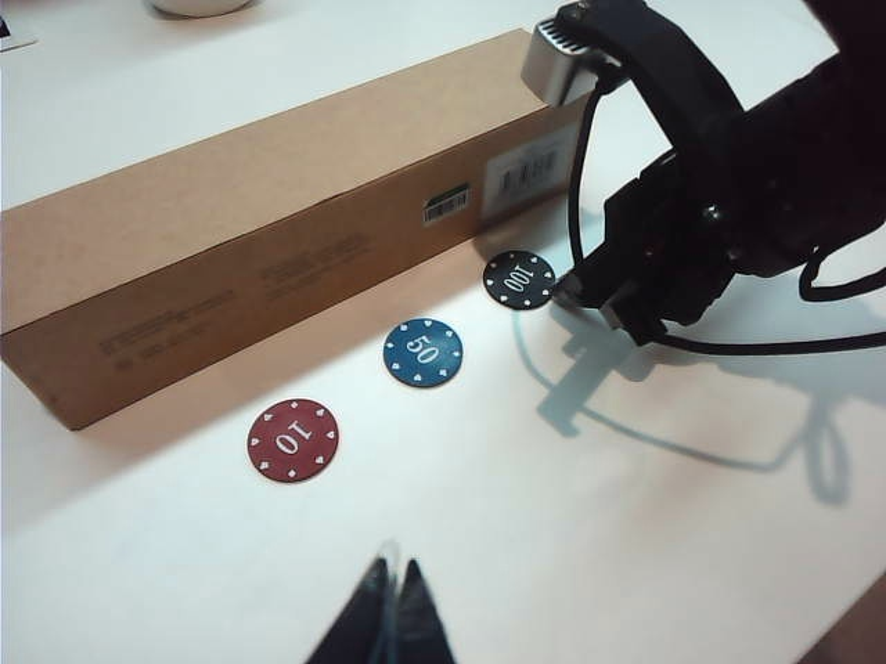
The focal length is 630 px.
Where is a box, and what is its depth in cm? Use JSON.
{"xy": [148, 270], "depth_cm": 23.9}
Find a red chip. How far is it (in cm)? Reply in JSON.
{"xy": [294, 436], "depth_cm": 27.4}
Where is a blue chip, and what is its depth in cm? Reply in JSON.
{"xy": [422, 349], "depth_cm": 30.3}
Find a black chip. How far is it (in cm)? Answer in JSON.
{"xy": [518, 277], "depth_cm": 33.3}
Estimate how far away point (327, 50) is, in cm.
44.2
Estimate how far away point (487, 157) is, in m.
0.31
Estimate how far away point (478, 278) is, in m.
0.33
